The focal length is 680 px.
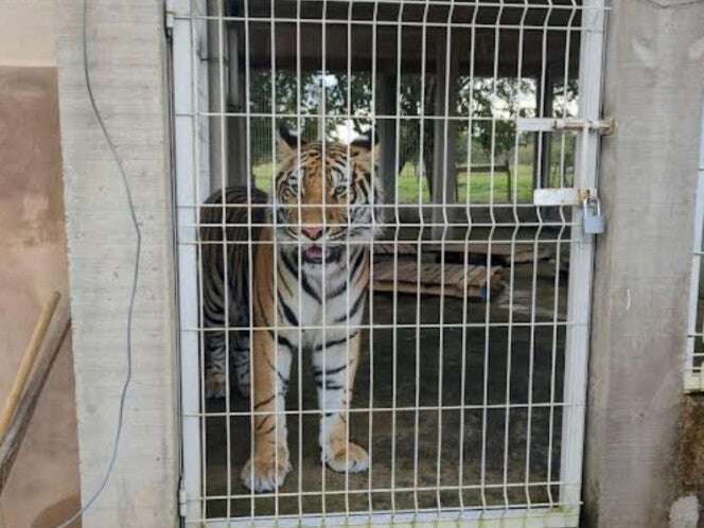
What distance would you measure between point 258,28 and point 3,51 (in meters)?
6.38

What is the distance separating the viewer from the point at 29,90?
7.72 ft

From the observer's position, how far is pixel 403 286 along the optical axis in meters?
6.77

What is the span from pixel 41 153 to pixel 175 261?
0.61 m

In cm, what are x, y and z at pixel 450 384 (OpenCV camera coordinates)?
(60, 74, 416)

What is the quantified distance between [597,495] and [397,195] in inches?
53.3

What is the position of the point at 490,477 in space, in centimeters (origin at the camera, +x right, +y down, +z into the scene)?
(60, 92, 293)

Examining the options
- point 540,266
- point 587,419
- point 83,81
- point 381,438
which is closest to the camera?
point 83,81

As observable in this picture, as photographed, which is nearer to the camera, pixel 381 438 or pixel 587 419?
pixel 587 419

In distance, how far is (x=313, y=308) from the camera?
305cm

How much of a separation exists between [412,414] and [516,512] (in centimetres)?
116

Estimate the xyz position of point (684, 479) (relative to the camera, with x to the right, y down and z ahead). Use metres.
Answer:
(1.26, 0.82, 2.58)

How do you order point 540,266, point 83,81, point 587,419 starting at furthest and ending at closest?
point 540,266 > point 587,419 > point 83,81

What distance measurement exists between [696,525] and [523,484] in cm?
66

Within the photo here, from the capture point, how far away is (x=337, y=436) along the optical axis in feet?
9.93

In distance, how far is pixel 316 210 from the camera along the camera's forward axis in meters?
2.82

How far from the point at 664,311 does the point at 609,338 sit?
0.23 metres

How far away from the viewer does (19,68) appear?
2.33m

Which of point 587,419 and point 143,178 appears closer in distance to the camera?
point 143,178

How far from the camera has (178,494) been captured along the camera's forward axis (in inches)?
95.2

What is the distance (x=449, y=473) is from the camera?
2977 mm

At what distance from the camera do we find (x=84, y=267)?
87.9 inches
